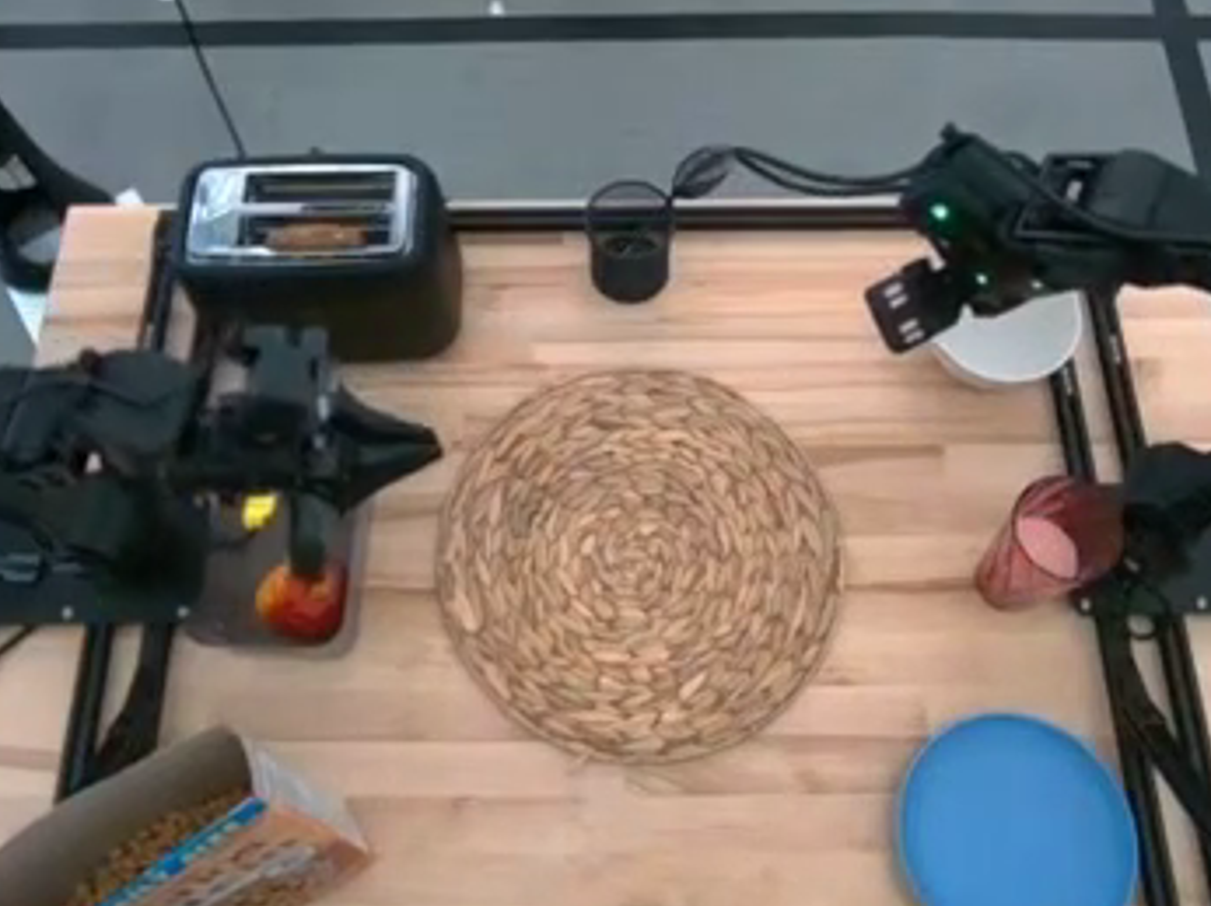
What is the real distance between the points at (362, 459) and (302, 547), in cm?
7.9
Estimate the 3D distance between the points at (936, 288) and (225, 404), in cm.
51.7
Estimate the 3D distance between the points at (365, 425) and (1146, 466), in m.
0.630
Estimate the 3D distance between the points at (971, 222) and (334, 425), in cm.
44.6
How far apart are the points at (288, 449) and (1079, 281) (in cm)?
52.5
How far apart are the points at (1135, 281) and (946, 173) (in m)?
0.135
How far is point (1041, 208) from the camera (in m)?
0.712
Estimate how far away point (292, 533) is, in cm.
66.3
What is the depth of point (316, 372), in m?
0.779
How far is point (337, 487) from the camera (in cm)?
70.9
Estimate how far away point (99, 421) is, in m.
0.620
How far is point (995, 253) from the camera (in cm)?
78.1
